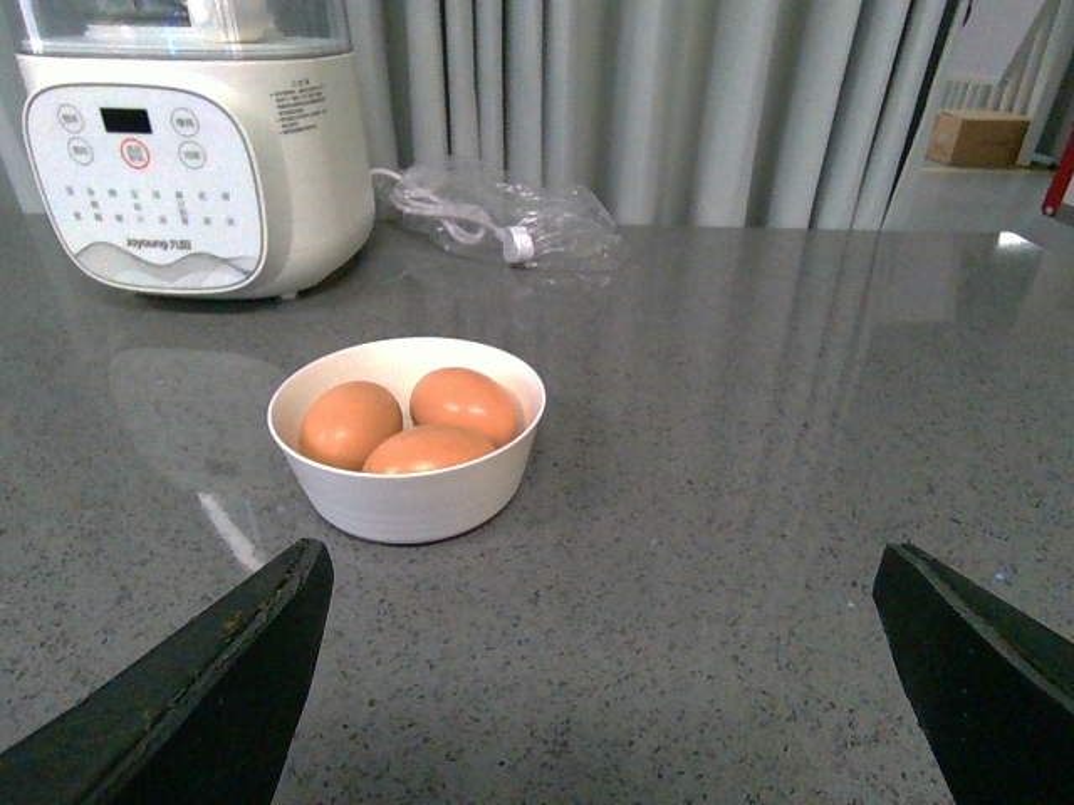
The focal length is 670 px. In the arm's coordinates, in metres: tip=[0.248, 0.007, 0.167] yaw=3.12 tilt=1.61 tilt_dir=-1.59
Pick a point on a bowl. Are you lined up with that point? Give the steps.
Bowl: pixel (420, 507)
Where the gripper would land if lowered vertically: below the image
Gap right in the image ≈ -0.056 m
Gap up in the image ≈ 0.131 m
Image right, in the arm's axes = (cos(yaw), sin(yaw)) = (cos(3.12), sin(3.12)) = (-1.000, 0.022)
Image up, in the arm's axes = (-sin(yaw), cos(yaw)) = (-0.022, -1.000)
Move = gap right × image right + gap up × image up = -0.056 × (-1.000, 0.022) + 0.131 × (-0.022, -1.000) = (0.053, -0.132) m
New position = tip + move = (0.248, 0.007) + (0.053, -0.132) = (0.301, -0.125) m
Length of the move = √(0.053² + (-0.132)²) = 0.142 m
Lined up (within 0.02 m)? 0.142 ≥ 0.02, so no
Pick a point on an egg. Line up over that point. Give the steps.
Egg: pixel (427, 448)
Where the gripper would land if lowered vertically: below the image
Gap right in the image ≈ -0.054 m
Gap up in the image ≈ 0.148 m
Image right, in the arm's axes = (cos(yaw), sin(yaw)) = (cos(3.12), sin(3.12)) = (-1.000, 0.022)
Image up, in the arm's axes = (-sin(yaw), cos(yaw)) = (-0.022, -1.000)
Move = gap right × image right + gap up × image up = -0.054 × (-1.000, 0.022) + 0.148 × (-0.022, -1.000) = (0.051, -0.149) m
New position = tip + move = (0.248, 0.007) + (0.051, -0.149) = (0.299, -0.142) m
Length of the move = √(0.051² + (-0.149)²) = 0.157 m
Lined up before moving (within 0.02 m)? 0.157 ≥ 0.02, so no
